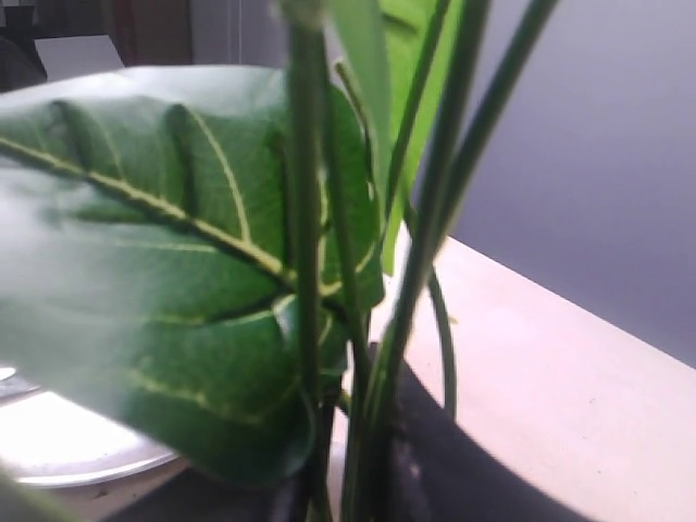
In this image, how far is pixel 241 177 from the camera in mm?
86

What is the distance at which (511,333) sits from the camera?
50.9cm

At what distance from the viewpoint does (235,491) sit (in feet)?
0.21

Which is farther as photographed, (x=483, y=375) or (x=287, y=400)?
(x=483, y=375)

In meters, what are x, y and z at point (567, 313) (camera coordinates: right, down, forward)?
(0.226, 0.077, 0.553)

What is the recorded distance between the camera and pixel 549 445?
0.39m

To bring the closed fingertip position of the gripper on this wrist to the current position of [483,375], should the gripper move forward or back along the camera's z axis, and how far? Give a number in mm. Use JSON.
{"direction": "forward", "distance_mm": 331}

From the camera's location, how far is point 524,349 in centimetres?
48.9

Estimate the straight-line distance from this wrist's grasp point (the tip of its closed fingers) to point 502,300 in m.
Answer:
0.47

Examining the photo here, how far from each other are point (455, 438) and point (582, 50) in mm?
727

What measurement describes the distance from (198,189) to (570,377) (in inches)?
17.85

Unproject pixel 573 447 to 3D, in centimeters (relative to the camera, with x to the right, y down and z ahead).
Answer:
(16.5, 15.1, 39.3)

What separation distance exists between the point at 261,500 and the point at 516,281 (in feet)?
1.87

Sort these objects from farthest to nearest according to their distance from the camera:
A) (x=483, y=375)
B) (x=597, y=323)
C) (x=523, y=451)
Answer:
(x=597, y=323)
(x=483, y=375)
(x=523, y=451)

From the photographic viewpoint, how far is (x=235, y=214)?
8.5 cm

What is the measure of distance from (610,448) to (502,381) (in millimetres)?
89

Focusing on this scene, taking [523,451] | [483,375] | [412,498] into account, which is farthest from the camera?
[483,375]

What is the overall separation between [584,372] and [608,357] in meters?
0.04

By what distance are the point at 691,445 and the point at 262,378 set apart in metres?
0.45

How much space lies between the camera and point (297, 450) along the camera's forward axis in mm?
77

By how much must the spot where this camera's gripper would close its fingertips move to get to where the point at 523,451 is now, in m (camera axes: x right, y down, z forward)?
(0.126, 0.119, 0.263)

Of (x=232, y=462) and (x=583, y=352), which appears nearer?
(x=232, y=462)

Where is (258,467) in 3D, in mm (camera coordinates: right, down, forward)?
(-12, 30, 71)

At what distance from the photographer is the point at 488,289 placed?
0.57m

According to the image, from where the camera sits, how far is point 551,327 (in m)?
0.53
